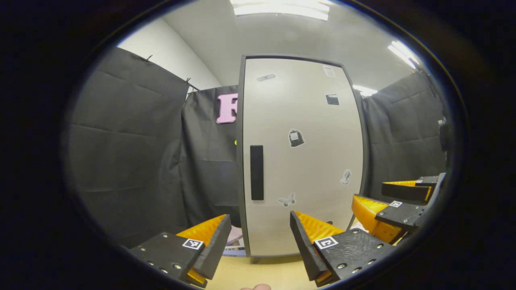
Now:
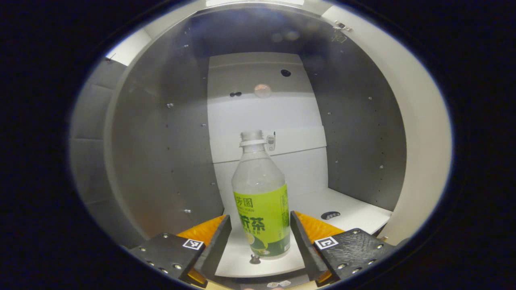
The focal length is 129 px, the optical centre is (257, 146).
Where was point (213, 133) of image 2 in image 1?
hidden
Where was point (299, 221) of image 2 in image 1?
on the gripper
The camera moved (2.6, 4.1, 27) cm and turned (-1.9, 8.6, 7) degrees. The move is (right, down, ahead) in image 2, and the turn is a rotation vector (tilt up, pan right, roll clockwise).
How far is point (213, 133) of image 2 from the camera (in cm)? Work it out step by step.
In image 1: hidden, so can't triangulate
Depth by eye ≈ 34.8 cm
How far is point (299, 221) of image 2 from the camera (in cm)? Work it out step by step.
In image 1: it moves with the camera, so can't triangulate
Depth by eye ≈ 10.6 cm
